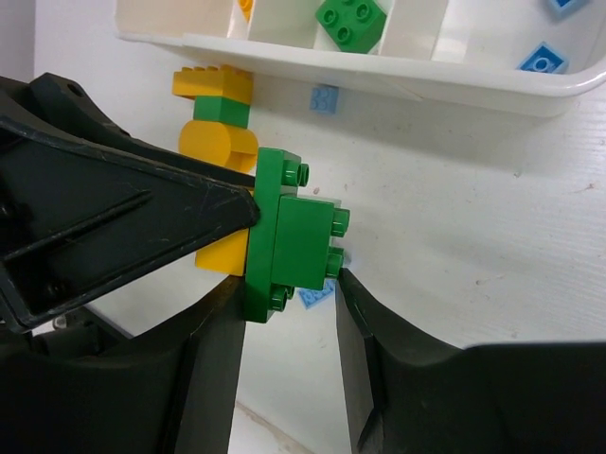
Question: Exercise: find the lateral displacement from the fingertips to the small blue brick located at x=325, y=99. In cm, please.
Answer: 2.0 centimetres to the right

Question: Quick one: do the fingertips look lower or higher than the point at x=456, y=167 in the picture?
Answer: lower

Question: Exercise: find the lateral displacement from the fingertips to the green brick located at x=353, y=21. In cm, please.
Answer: 3.5 centimetres to the right

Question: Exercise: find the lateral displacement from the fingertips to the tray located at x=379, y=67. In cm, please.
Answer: 3.4 centimetres to the right

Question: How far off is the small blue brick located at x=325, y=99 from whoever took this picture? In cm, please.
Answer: 25.6 centimetres

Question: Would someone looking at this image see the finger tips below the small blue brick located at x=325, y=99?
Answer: yes

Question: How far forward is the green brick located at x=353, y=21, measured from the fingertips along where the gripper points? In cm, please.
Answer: 15.7 centimetres

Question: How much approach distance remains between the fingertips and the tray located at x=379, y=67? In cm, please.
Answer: 5.9 centimetres

